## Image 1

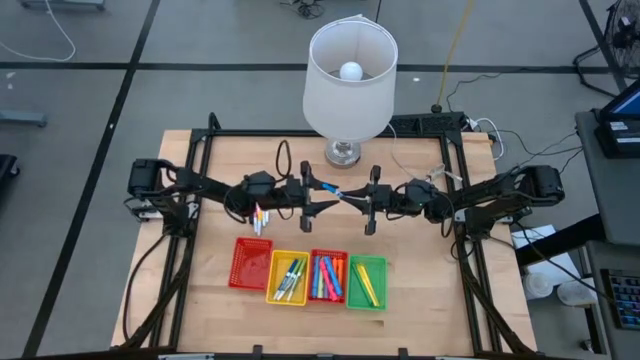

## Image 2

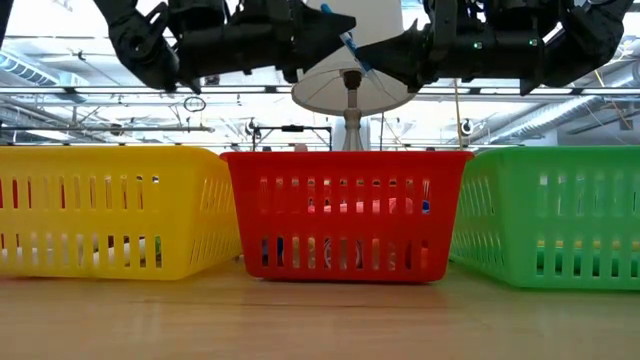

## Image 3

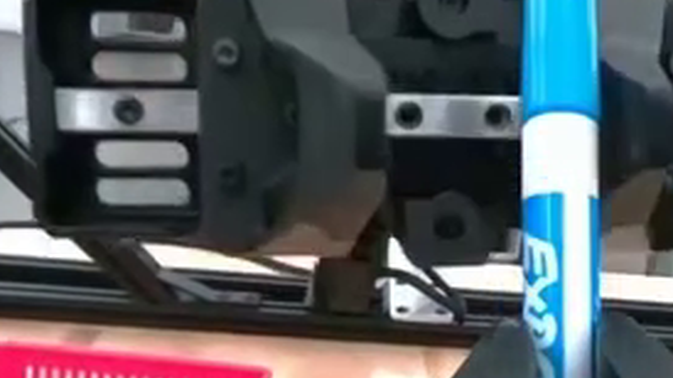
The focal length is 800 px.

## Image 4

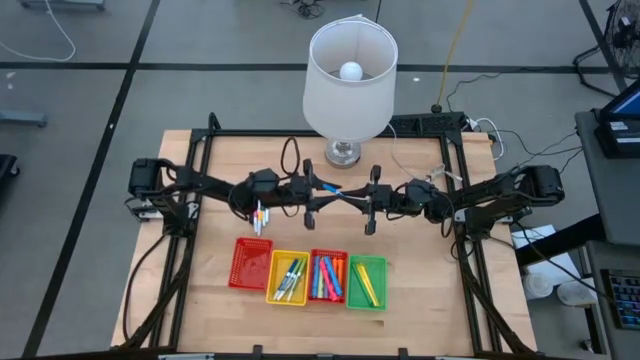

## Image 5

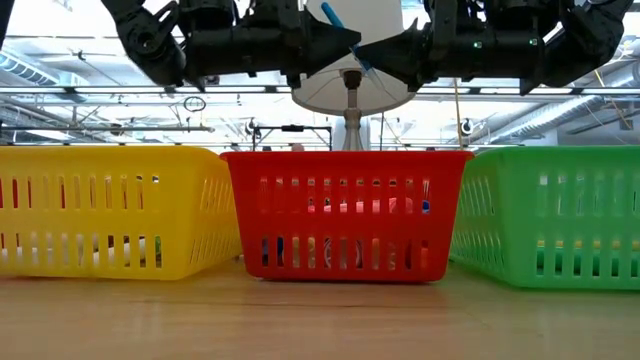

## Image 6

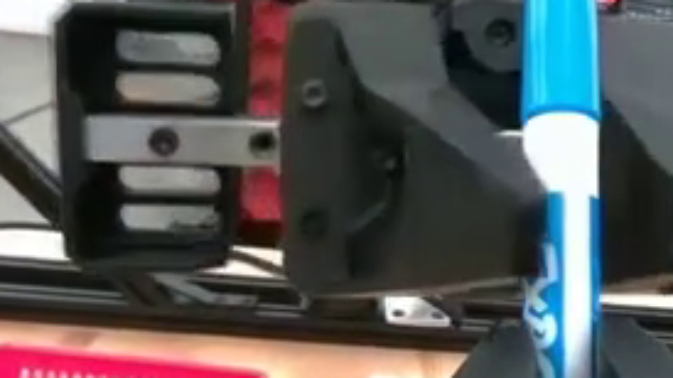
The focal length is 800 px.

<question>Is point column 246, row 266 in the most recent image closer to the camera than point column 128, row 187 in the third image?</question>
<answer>no</answer>
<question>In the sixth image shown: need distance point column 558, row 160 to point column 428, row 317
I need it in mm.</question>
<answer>509</answer>
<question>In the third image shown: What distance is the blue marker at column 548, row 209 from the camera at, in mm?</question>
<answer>100</answer>
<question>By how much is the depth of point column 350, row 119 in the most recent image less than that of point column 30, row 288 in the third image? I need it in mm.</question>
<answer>467</answer>
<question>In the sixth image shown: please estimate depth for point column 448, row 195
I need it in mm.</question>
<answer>118</answer>
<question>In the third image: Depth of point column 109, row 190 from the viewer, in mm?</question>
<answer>179</answer>
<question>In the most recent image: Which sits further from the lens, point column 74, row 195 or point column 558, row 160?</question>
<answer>point column 74, row 195</answer>
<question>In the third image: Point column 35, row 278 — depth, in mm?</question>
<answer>636</answer>
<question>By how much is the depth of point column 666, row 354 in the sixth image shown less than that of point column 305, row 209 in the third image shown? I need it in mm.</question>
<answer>65</answer>
